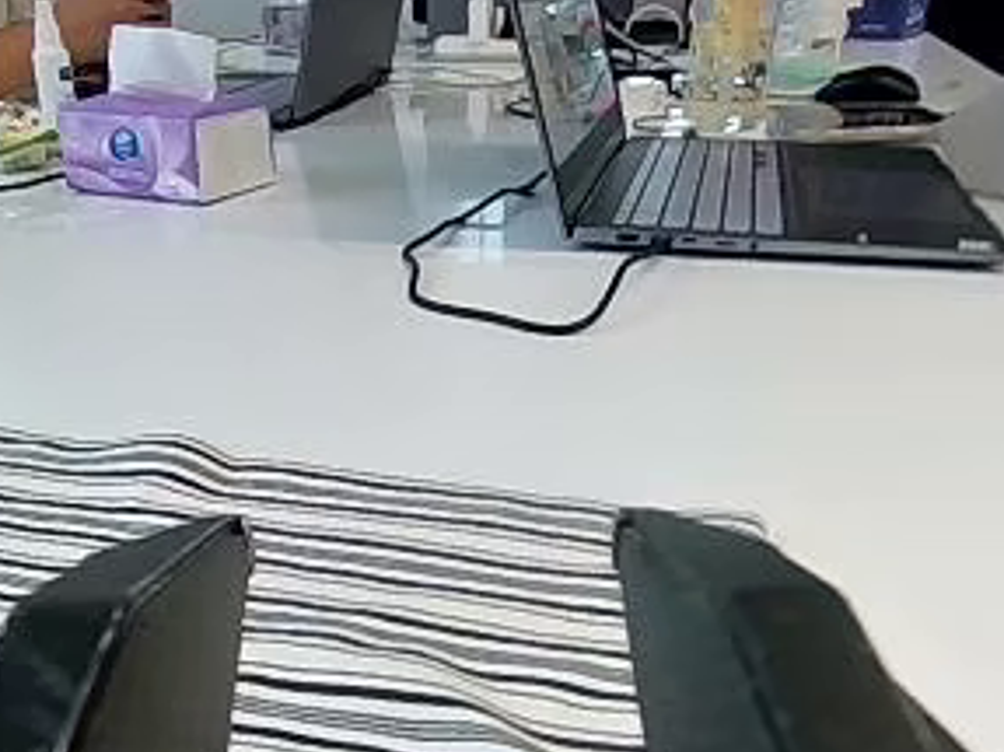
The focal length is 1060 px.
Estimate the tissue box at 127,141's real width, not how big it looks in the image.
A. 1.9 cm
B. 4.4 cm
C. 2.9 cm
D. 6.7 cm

D

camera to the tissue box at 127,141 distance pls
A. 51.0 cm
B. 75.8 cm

B

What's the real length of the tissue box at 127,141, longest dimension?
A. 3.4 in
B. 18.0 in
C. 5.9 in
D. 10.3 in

C

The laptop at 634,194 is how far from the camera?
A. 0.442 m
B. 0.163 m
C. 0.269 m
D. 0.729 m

D

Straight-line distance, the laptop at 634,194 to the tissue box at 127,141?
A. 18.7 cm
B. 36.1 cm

B

